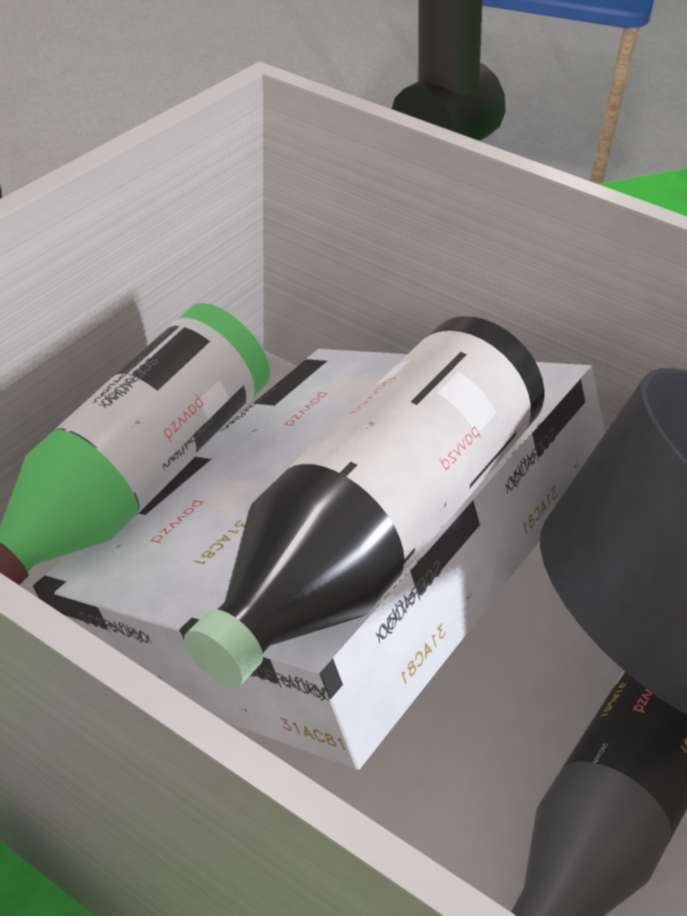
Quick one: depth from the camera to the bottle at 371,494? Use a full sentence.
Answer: From the viewpoint of this photo, the bottle at 371,494 is 0.469 metres away.
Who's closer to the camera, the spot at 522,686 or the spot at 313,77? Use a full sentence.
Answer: Of the spot at 522,686 and the spot at 313,77, the one in front from the camera's view is the spot at 522,686.
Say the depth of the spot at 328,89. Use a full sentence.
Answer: As far as I can tell, the spot at 328,89 is 0.684 metres from the camera.
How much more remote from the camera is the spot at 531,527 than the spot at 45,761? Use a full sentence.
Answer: Relative to the spot at 45,761, the spot at 531,527 is further back by 0.153 metres.
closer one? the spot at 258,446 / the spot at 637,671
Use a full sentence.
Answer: Comparing how far the spot at 258,446 and the spot at 637,671 are from the camera, the nearer is the spot at 637,671.
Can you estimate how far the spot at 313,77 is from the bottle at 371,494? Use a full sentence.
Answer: The distance separating the bottle at 371,494 and the spot at 313,77 is roughly 2.551 metres.
